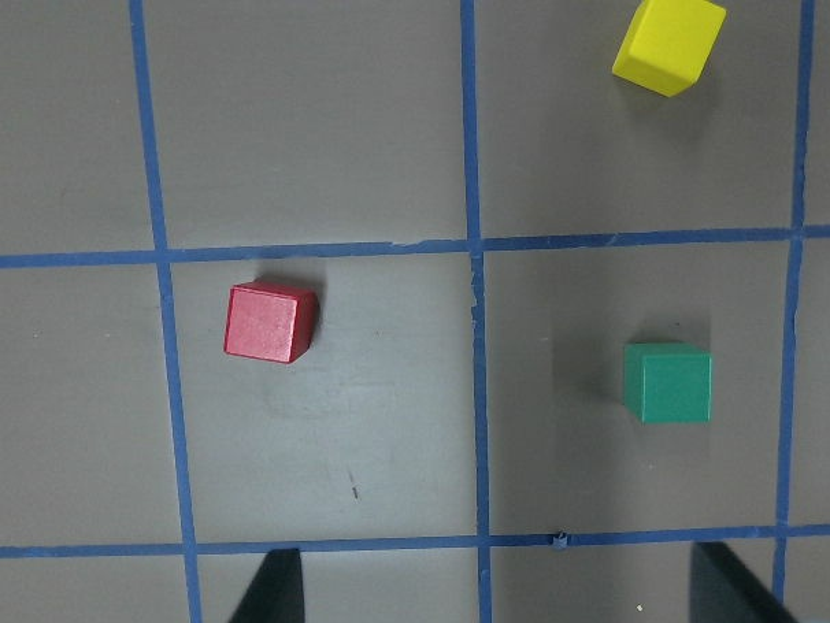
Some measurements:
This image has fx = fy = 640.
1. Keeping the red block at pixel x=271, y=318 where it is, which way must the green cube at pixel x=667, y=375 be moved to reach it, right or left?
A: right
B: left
B
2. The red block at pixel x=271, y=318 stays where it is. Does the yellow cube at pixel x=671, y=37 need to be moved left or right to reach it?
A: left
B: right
A
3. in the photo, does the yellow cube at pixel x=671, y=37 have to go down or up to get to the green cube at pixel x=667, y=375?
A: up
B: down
B
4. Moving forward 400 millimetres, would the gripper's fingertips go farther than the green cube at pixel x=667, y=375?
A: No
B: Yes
B
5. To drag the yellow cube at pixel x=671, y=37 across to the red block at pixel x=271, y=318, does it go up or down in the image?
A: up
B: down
B
